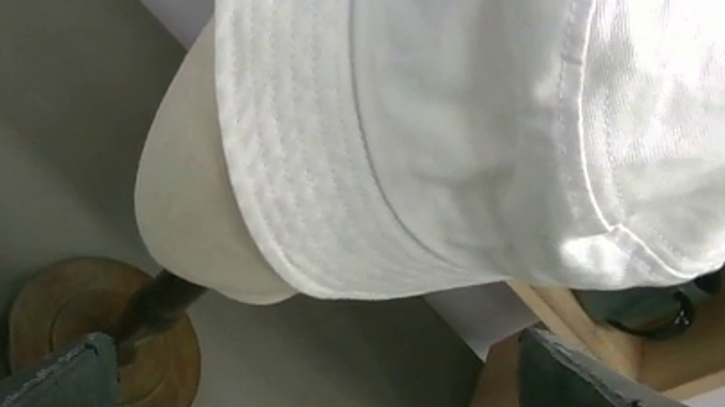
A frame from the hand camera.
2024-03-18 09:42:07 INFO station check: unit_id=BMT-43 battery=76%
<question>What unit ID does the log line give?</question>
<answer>BMT-43</answer>
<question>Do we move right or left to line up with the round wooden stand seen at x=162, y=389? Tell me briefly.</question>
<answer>The round wooden stand seen at x=162, y=389? left.</answer>
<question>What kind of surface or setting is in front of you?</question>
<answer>A plain grey surface, with part of a wooden box or tray at the lower right.</answer>
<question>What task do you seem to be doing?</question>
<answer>Handling a hat on a display stand</answer>
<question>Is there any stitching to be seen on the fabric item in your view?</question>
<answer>Yes, there are stitched lines.</answer>
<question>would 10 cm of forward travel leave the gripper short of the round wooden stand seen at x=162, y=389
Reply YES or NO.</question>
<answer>YES</answer>
